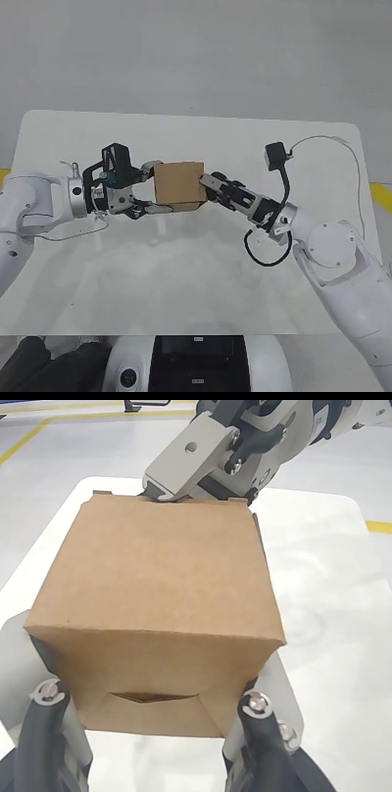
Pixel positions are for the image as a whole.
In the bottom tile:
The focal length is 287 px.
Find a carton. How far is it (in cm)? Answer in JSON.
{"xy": [154, 575], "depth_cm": 9.9}
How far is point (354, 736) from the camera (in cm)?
30.1
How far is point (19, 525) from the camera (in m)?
1.658
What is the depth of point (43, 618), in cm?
8.8
